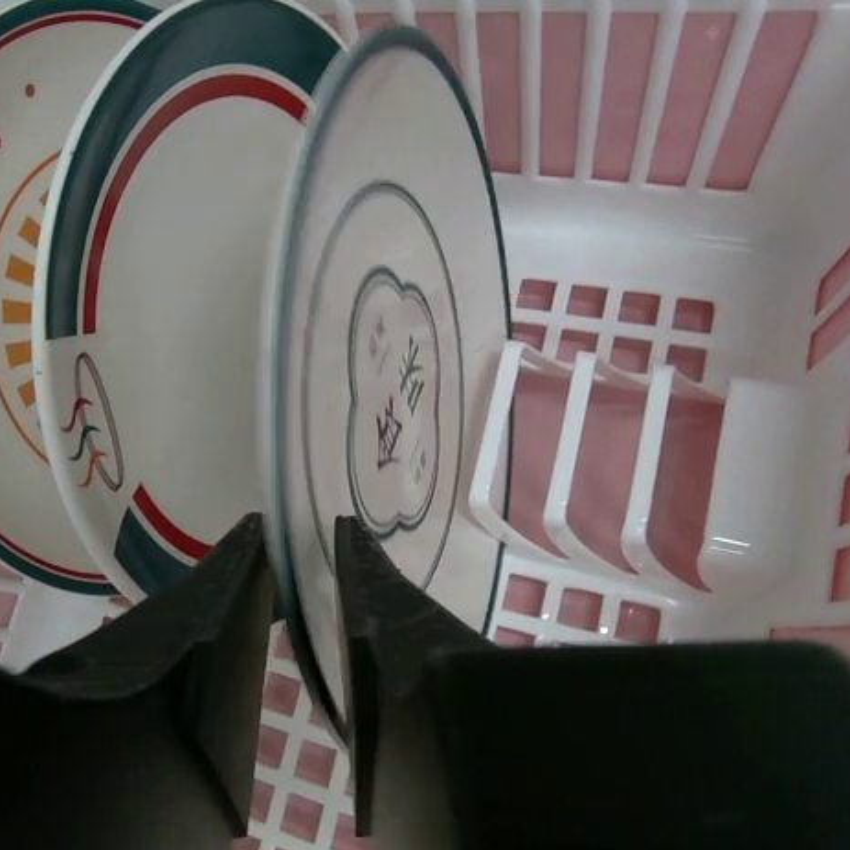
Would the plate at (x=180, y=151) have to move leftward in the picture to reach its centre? no
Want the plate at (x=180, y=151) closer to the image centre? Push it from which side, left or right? left
